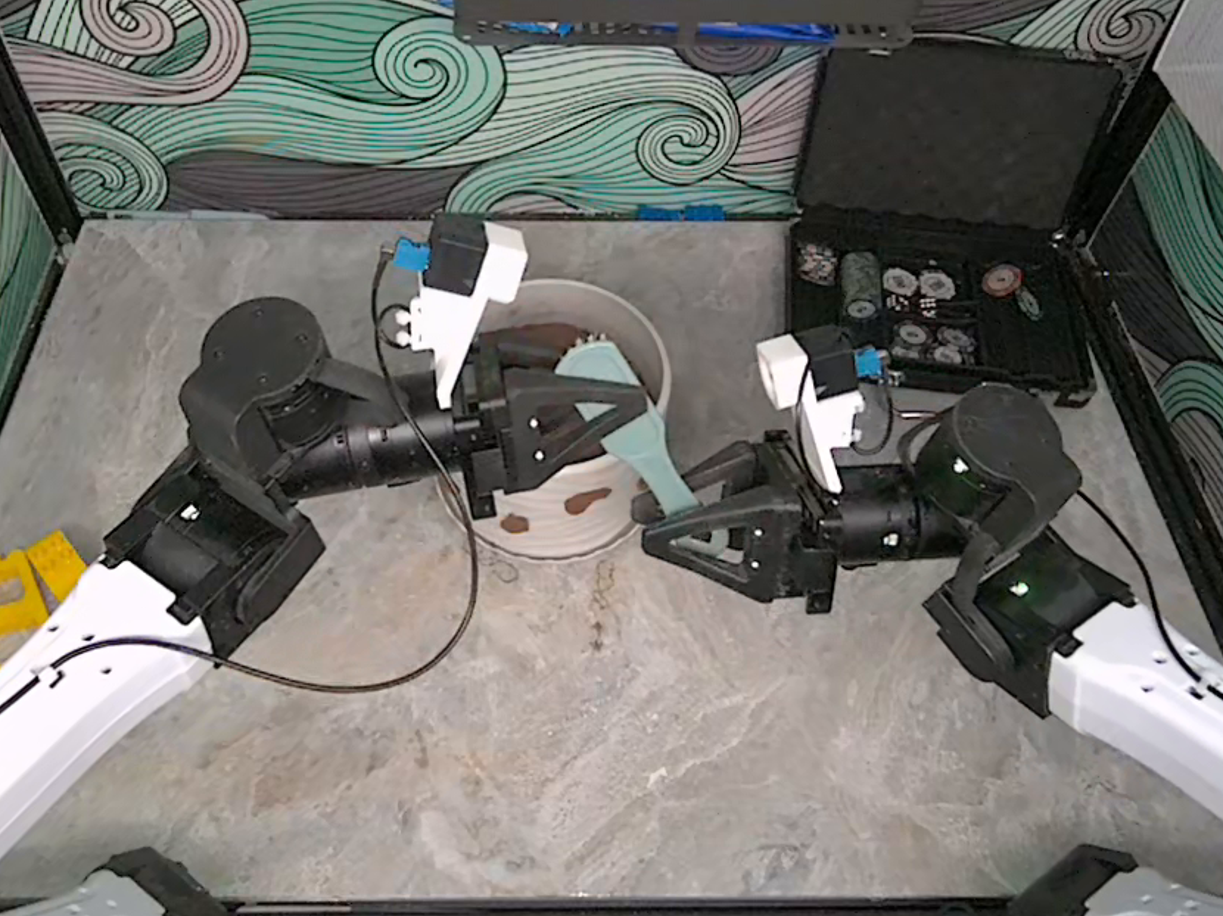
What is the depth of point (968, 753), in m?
0.86
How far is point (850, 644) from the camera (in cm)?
91.2
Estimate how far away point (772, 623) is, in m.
0.93
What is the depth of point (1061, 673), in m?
0.55
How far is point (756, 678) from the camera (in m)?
0.90
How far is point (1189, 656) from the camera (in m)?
0.53
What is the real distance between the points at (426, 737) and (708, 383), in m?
0.44
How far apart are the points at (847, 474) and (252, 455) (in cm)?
32.2
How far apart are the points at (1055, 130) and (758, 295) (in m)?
0.34
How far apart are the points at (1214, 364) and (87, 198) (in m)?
1.22
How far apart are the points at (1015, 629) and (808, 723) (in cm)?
35.5
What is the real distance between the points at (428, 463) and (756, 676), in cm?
47.7
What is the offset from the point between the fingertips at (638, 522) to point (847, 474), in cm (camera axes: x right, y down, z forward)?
11.4, -3.1, -2.1
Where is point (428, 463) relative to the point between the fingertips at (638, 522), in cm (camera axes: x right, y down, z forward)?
-11.5, -4.3, -6.4
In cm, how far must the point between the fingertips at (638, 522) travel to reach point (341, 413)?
19.1
